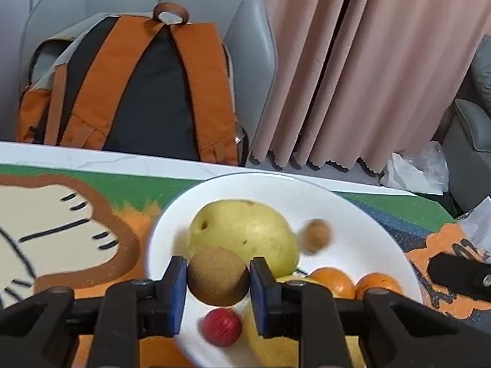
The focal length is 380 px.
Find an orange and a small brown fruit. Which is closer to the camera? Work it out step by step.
Orange: at (343, 287), depth ~ 24.1 cm
Small brown fruit: at (217, 272), depth ~ 13.6 cm
Depths: 13.6 < 24.1
Closer: small brown fruit
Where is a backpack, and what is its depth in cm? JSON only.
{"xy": [135, 84], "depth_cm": 55.7}
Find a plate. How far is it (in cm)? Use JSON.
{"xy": [360, 249], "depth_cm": 30.0}
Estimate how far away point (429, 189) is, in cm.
168.9
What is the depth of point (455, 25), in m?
1.412
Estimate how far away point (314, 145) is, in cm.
172.9
